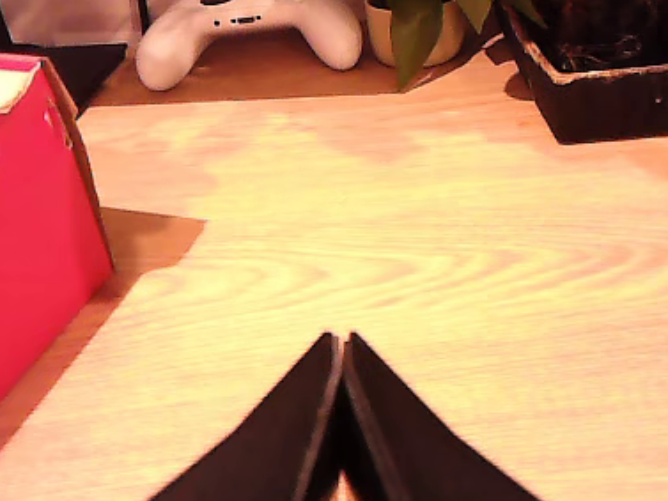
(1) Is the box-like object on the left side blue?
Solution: No, it's red.
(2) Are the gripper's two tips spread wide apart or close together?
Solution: Close together.
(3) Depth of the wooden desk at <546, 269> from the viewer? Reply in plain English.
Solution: I'd estimate 35.7 cm.
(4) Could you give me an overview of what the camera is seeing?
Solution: A wooden surface with a pale, mostly empty middle fills the view, with the dark tips of a gripper at the bottom. A red box-like object stands on the left, and a white game controller sits at the back beside a pot with green leaves. A dark container is at the upper right.
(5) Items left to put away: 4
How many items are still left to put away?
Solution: 4 items.
